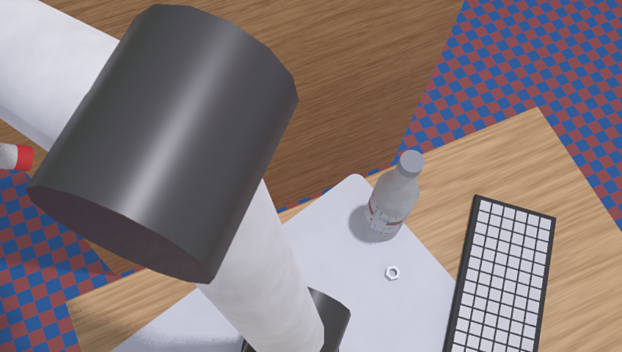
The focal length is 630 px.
- farther from viewpoint the spot at pixel (391, 188) vs the nut near (394, 270): the nut near (394, 270)
- 3D distance between the bottle near (393, 198) and the keyboard near (501, 279): 242 mm
- depth of the spot at pixel (174, 210): 283 mm
- the spot at pixel (110, 194) camera depth: 275 mm
- true distance the nut near (394, 270) to the spot at pixel (174, 210): 695 mm
- estimated 3D distance, the spot at pixel (149, 246) to the spot at pixel (110, 194): 44 mm
- the bottle near (393, 198) depth value: 821 mm
- more distant: the keyboard near (501, 279) or the spot at pixel (517, 24): the spot at pixel (517, 24)
